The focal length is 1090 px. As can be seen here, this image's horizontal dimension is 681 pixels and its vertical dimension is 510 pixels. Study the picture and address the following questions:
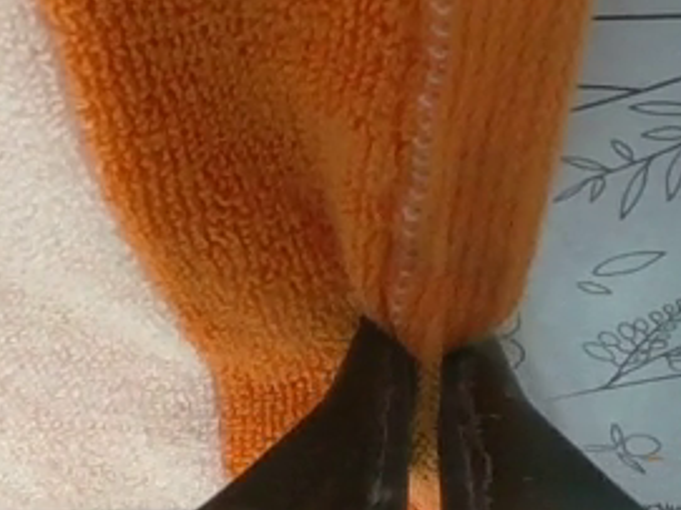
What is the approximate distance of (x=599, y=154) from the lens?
12.6 cm

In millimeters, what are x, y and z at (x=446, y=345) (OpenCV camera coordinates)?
(12, 10, 122)

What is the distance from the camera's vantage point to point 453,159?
0.374ft

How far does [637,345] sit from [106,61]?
3.20 inches

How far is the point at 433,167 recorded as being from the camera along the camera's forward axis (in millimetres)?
115

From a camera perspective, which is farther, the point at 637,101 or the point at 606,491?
the point at 637,101

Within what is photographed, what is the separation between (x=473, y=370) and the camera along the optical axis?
0.113 m

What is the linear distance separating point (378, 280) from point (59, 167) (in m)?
0.039

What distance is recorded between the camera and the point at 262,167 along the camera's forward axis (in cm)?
12.1

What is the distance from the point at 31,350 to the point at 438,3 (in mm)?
81

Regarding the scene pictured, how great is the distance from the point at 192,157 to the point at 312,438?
0.127 ft

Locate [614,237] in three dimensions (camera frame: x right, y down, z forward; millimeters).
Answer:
(35, -2, 135)

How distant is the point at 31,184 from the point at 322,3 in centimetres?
4.5

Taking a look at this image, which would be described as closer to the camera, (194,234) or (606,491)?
(606,491)

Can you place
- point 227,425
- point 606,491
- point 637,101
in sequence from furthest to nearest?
1. point 227,425
2. point 637,101
3. point 606,491

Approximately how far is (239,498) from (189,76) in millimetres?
49

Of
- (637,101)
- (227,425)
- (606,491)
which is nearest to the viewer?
(606,491)

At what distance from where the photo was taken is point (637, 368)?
0.153m

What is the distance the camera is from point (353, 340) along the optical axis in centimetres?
12.5

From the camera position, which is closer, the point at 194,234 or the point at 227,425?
the point at 194,234

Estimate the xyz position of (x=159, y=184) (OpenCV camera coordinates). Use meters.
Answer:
(-0.020, -0.008, 0.124)

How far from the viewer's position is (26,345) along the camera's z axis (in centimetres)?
15.3

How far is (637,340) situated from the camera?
0.488 ft
